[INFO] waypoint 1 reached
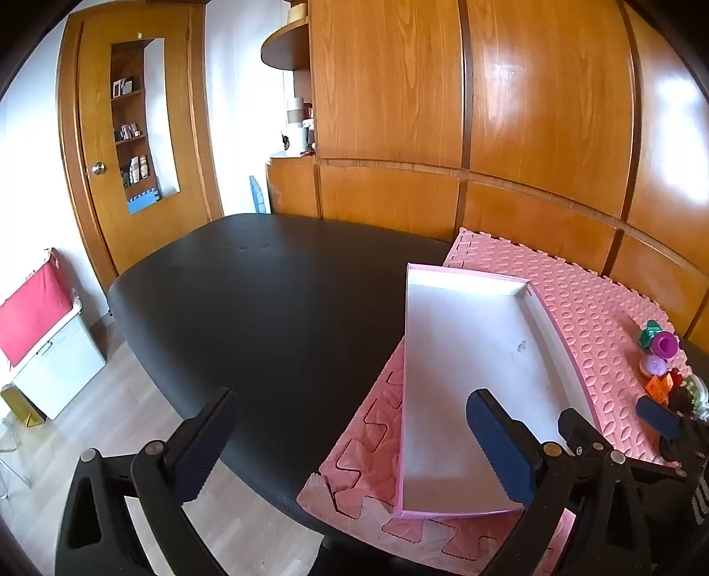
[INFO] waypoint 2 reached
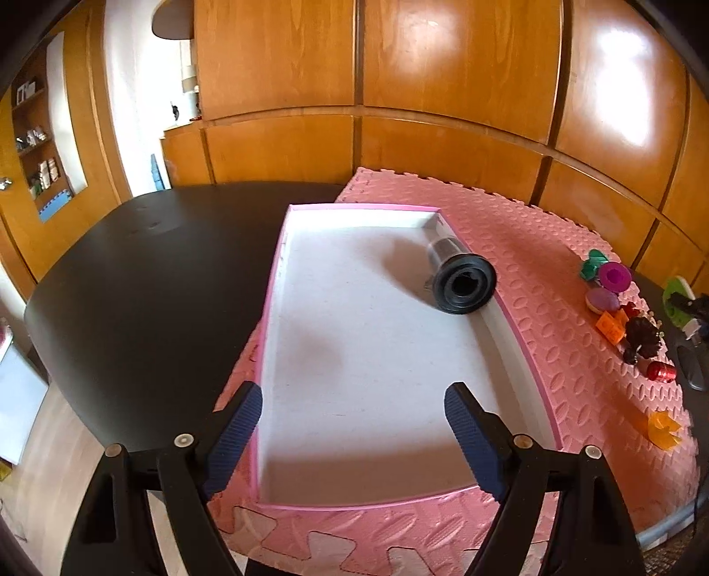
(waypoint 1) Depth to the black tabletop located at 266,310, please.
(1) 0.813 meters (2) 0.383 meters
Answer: 2
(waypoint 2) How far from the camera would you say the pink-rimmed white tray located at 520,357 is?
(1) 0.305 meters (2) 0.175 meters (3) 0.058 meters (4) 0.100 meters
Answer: 2
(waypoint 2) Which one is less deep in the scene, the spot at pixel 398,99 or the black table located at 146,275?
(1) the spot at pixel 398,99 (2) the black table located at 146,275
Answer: 2
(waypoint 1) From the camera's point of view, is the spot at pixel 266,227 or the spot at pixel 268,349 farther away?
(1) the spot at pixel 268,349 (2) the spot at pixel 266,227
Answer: 2
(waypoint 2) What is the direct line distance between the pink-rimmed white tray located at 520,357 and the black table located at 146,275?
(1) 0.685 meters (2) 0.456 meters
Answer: 2
